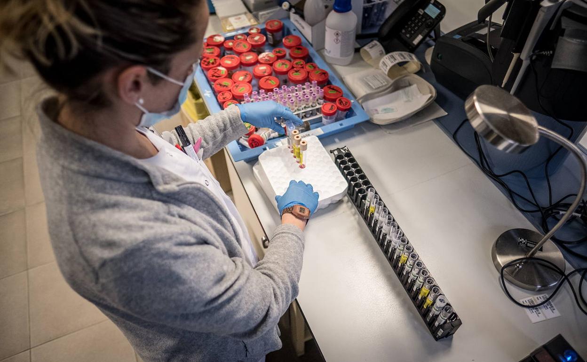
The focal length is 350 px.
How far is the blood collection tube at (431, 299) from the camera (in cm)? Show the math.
Opposite edges: (439, 287), (420, 310)
True size ≈ 6.7 cm
Size in the image = √((439 − 420)² + (310 − 287)²) = 30 px
Depth = focal length × true size ÷ size in the image = 350 × 6.7 ÷ 30 = 78.2 cm
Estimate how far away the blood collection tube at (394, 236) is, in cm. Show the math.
Opposite edges: (397, 223), (386, 254)
True size ≈ 8.8 cm
Size in the image = √((397 − 386)² + (254 − 223)²) = 33 px
Depth = focal length × true size ÷ size in the image = 350 × 8.8 ÷ 33 = 93.3 cm
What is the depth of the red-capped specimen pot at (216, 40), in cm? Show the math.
Opposite edges: (205, 40), (225, 40)
True size ≈ 8.5 cm
Size in the image = 225 − 205 = 20 px
Depth = focal length × true size ÷ size in the image = 350 × 8.5 ÷ 20 = 148.8 cm
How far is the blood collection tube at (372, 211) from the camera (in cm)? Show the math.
Opposite edges: (377, 194), (367, 225)
True size ≈ 9.1 cm
Size in the image = √((377 − 367)² + (225 − 194)²) = 33 px
Depth = focal length × true size ÷ size in the image = 350 × 9.1 ÷ 33 = 96.5 cm
